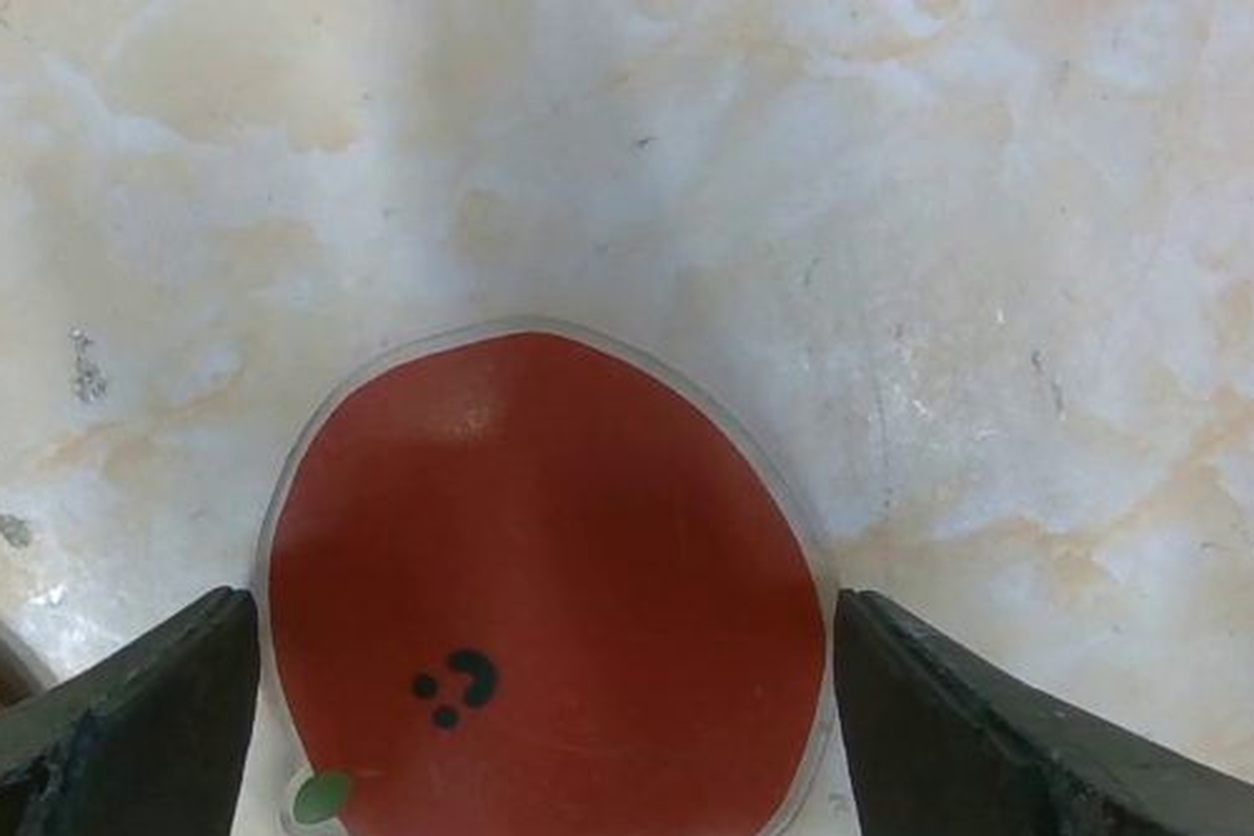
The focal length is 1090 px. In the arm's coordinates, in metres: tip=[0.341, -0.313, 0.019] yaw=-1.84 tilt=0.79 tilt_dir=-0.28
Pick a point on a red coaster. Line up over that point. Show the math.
Red coaster: pixel (546, 586)
Going straight down, the gripper lands at: (545, 617)
Error right in the image ≈ 0.001 m
Error up in the image ≈ 0.004 m
Image right, in the arm's axes = (cos(yaw), sin(yaw)) = (cos(-1.84), sin(-1.84)) = (-0.266, -0.964)
Image up, in the arm's axes = (-sin(yaw), cos(yaw)) = (0.964, -0.266)
Move = error right × image right + error up × image up = 0.001 × (-0.266, -0.964) + 0.004 × (0.964, -0.266) = (0.004, -0.002) m
Target = tip + move = (0.341, -0.313) + (0.004, -0.002) = (0.345, -0.315) m
Length of the move = √(0.004² + (-0.002)²) = 0.004 m
Already lined up (within 0.02 m)? 0.004 < 0.02, so yes
